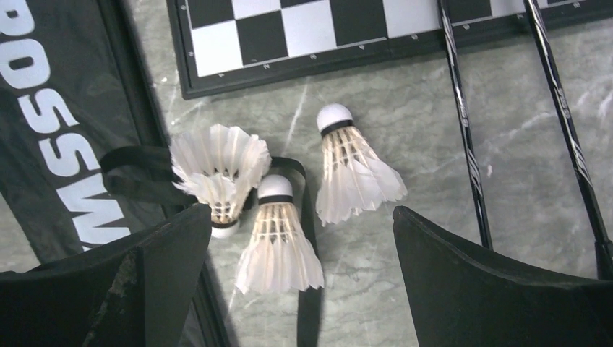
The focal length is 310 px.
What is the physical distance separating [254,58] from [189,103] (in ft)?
0.24

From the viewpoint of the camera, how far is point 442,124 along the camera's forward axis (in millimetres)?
240

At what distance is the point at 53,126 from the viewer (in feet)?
0.89

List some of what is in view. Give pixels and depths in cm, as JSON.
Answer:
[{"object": "rackets", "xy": [463, 130], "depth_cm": 21.4}, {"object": "chessboard", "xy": [325, 29], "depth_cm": 22.6}]

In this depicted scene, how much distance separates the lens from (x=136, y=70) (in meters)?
0.26

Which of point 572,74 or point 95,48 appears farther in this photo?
point 95,48

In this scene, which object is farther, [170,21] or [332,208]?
[170,21]

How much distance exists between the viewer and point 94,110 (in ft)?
0.86

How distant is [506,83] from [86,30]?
1.111ft

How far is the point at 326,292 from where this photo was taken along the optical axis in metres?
0.26

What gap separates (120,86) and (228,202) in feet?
0.48

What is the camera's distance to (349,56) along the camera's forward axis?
0.23m

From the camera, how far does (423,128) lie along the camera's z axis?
0.795 ft

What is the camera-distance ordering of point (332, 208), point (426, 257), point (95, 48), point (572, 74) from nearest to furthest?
point (426, 257) → point (332, 208) → point (572, 74) → point (95, 48)

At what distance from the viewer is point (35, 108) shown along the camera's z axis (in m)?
0.27

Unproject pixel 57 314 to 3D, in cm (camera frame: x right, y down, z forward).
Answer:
(-5.0, 2.8, 6.1)

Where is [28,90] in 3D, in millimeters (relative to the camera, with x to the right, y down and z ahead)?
(-249, -71, 272)

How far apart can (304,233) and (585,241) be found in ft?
0.70
